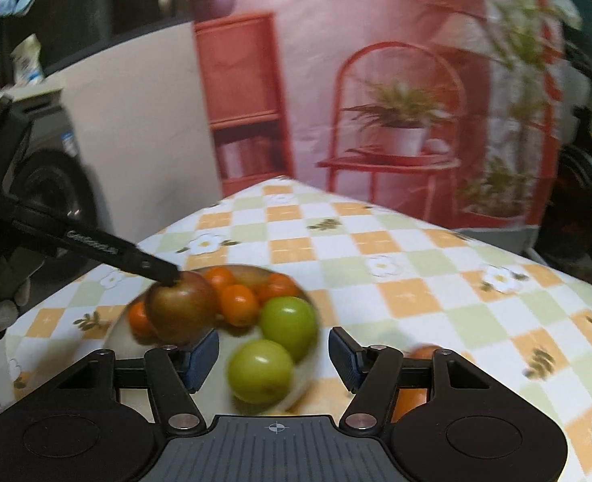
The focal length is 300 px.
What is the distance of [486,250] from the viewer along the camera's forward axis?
1.177 feet

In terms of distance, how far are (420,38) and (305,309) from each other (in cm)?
81.3

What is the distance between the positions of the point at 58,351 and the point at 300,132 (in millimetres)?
725

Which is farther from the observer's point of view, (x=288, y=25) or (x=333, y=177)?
(x=333, y=177)

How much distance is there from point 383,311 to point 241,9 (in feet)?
2.453

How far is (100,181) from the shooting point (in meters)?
1.075

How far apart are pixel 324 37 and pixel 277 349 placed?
749 mm

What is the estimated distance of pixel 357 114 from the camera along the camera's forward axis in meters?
0.754

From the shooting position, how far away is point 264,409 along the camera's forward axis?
0.189 meters

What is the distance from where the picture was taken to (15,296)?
0.142 meters

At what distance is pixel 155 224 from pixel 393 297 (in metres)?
1.155

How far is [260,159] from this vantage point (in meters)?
0.797

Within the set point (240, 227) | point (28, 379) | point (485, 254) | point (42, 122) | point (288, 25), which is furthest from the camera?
point (42, 122)

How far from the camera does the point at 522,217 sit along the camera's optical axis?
938mm

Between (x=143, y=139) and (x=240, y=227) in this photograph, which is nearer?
(x=240, y=227)

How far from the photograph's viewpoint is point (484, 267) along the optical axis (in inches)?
12.87

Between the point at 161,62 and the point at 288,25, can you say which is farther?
the point at 161,62

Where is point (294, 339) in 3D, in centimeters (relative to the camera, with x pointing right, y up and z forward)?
(0.0, -7.0, 20.7)

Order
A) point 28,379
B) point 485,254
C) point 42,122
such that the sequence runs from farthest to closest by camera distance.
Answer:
point 42,122 > point 485,254 > point 28,379

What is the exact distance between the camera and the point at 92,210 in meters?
1.001

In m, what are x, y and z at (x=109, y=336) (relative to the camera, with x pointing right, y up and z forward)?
(-0.171, -0.086, 0.229)

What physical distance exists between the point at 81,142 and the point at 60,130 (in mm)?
134

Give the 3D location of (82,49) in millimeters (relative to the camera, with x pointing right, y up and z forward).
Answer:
(-902, 868, 862)
